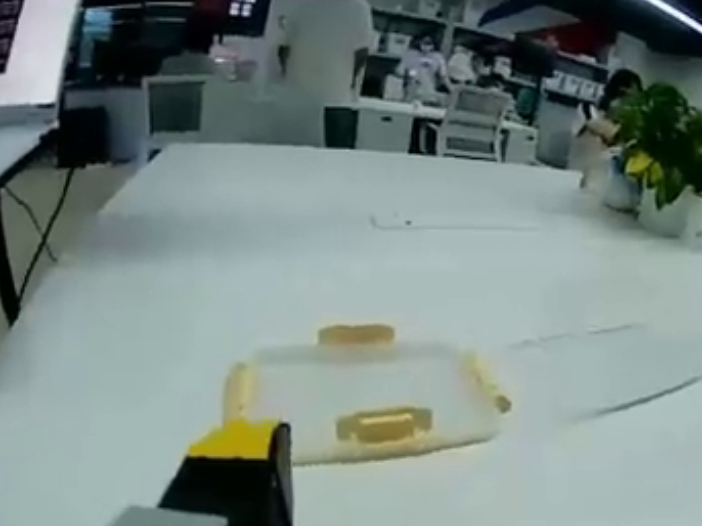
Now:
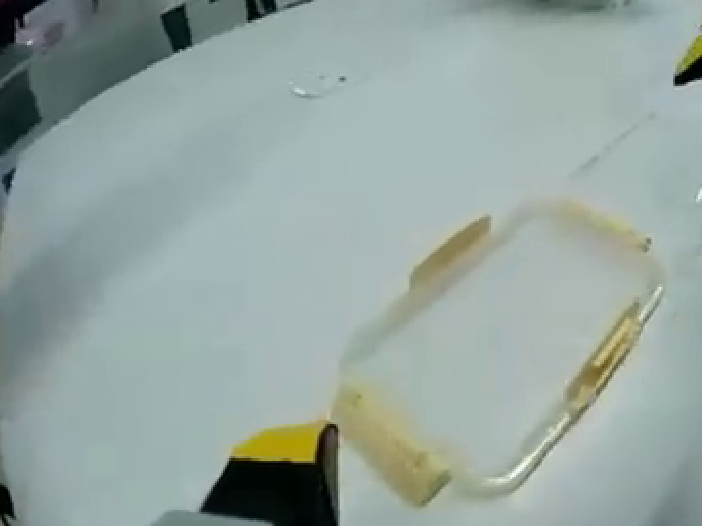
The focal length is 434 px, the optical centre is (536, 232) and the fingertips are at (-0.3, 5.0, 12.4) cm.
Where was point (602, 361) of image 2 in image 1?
[373, 425]
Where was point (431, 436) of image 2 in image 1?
[260, 413]
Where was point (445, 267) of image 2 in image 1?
[347, 344]
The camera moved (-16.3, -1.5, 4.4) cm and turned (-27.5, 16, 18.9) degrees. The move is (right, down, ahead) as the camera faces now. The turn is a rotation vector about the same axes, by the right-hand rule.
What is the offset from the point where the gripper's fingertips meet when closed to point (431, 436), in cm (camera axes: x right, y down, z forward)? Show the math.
Match in image 1: (260, 413)
Lens distortion: too large to triangulate
Estimated depth ≈ 17.8 cm
Right of the camera ≈ -4.8 cm
Down from the camera ≈ 9.3 cm
Offset = (right, down, depth) - fingertips = (-4.8, 9.3, 17.8) - (-0.3, 5.0, 12.4) = (-4.5, 4.3, 5.4) cm
Is that point where the fingertips would close? no
